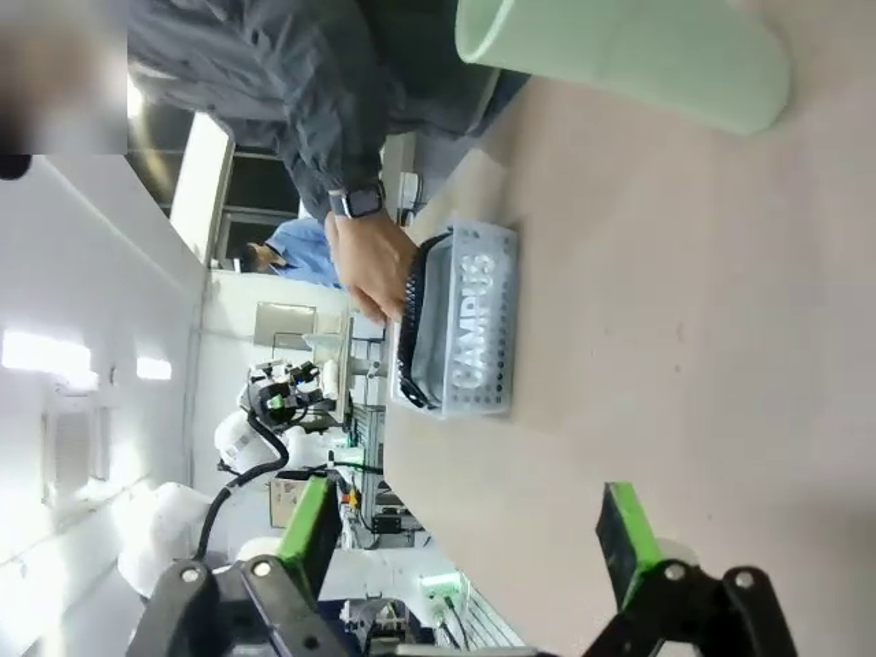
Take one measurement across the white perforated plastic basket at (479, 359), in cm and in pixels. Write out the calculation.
Physical size ≈ 19.4 cm
Edge pixels: (466, 415), (495, 226)
Size in the image = sqrt((495 - 466)^2 + (415 - 226)^2) = 191 px
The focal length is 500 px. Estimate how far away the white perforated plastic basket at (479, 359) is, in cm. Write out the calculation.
Distance = focal length * physical size / size in the image = 500 * 19.4 / 191 = 50.8 cm
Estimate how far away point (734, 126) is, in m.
0.208
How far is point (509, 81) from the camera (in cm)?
60.0
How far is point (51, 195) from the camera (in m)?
2.027
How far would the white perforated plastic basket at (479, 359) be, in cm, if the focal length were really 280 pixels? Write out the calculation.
Distance = focal length * physical size / size in the image = 280 * 19.4 / 191 = 28.4 cm
